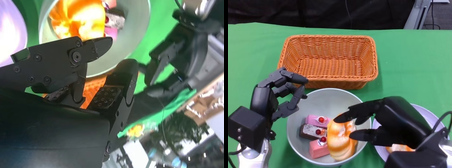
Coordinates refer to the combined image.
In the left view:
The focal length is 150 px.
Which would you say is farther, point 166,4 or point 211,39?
point 211,39

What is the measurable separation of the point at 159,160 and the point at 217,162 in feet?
11.72

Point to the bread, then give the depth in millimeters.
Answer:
[76,14], 208 millimeters

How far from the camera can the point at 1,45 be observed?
256 mm

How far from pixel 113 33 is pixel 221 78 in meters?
1.98

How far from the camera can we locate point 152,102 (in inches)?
44.89

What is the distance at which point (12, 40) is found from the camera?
0.26 m

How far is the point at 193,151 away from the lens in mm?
4423

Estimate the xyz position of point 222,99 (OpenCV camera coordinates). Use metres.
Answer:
(1.519, 0.208, 1.966)

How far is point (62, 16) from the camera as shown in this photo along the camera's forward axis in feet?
0.69

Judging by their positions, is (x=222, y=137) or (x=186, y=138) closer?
(x=222, y=137)

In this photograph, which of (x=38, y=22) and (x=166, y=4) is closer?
(x=38, y=22)

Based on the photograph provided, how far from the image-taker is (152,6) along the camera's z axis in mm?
383

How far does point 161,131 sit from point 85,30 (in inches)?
49.05

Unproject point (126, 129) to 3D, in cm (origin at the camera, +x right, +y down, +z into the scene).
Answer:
(10.3, 33.3, 104.9)

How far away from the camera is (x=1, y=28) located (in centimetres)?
23.9

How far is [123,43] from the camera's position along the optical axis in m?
0.33

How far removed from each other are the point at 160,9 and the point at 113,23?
0.649ft
